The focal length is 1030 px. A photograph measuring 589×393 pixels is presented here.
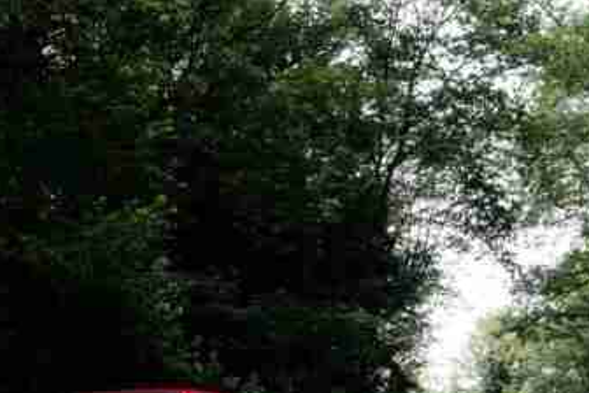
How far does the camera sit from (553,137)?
2629 cm

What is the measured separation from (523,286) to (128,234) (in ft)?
58.9

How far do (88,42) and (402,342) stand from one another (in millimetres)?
10261

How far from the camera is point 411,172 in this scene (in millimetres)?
27885

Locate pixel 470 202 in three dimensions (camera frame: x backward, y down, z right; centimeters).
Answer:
(-2722, 18, 462)

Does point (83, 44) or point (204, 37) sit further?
point (204, 37)

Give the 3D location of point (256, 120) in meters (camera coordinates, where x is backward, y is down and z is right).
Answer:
(-19.64, -1.43, -0.72)

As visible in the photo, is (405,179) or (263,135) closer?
(263,135)

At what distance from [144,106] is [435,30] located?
12.9m

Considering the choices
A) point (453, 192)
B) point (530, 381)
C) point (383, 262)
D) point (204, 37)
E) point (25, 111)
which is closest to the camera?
point (25, 111)

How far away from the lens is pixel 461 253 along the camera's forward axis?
28.1 metres

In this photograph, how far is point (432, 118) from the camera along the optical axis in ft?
85.0

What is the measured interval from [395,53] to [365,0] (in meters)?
1.48

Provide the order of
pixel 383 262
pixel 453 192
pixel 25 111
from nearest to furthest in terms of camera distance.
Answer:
pixel 25 111 → pixel 383 262 → pixel 453 192

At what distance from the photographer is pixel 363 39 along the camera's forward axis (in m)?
25.7

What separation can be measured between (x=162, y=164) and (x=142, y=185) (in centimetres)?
255

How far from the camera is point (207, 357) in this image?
17.2 meters

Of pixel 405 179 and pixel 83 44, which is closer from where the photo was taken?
pixel 83 44

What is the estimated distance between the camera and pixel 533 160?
88.1ft

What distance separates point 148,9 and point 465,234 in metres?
13.2

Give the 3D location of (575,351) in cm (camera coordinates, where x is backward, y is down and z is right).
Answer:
(-3127, 473, 856)

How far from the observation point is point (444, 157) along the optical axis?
25591mm

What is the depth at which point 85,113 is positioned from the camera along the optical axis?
1430cm
